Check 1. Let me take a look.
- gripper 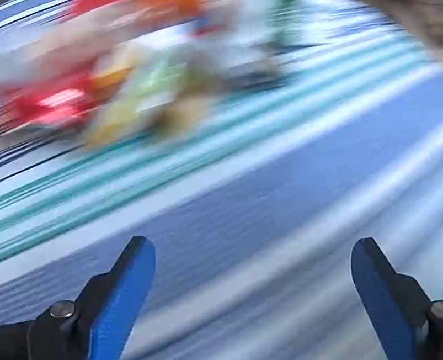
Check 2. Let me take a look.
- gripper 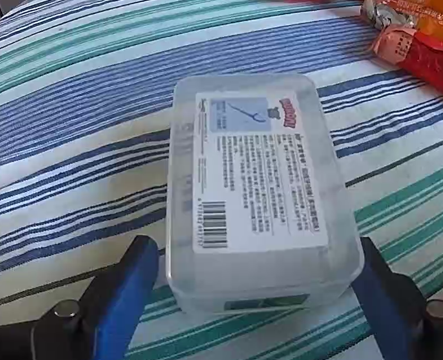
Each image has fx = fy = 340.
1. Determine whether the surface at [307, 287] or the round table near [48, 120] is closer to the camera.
surface at [307, 287]
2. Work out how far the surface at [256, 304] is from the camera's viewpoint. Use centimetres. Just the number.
10.6
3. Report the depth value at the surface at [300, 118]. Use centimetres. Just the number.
12.8
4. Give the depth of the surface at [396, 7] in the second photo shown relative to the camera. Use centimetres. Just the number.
19.2
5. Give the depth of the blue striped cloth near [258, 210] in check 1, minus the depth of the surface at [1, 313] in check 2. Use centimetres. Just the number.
8.6
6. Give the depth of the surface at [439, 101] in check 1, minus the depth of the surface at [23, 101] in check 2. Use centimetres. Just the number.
7.8
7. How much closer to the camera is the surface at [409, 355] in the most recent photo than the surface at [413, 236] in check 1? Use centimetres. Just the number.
12.4
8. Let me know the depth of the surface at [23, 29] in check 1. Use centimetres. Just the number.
26.2
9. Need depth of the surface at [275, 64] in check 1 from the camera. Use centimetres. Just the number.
23.0
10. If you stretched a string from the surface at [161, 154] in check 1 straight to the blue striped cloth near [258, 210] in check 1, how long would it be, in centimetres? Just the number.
7.4
